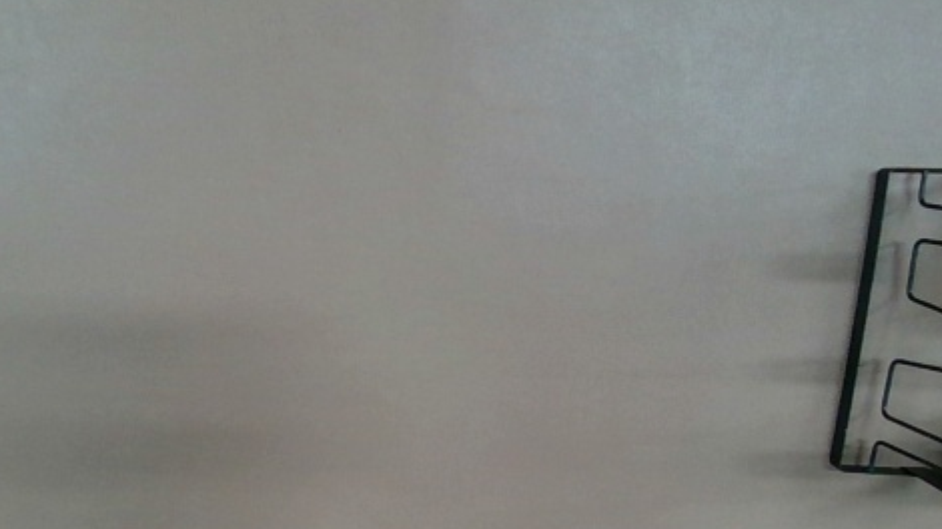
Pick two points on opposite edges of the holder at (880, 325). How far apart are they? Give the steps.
Physical size ≈ 22.9 cm
Opposite edges: (924, 478), (931, 170)
Apparent size = √((931 - 924)² + (478 - 170)²) = 308 px
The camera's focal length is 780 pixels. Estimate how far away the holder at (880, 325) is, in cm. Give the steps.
Distance from the camera = focal length × physical size / apparent size = 780 × 22.9 / 308 = 58.0 cm
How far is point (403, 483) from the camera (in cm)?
60.8
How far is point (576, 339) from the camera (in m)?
0.581
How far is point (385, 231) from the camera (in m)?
0.568
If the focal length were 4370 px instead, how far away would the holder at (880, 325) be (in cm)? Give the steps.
Distance from the camera = focal length × physical size / apparent size = 4370 × 22.9 / 308 = 324.9 cm
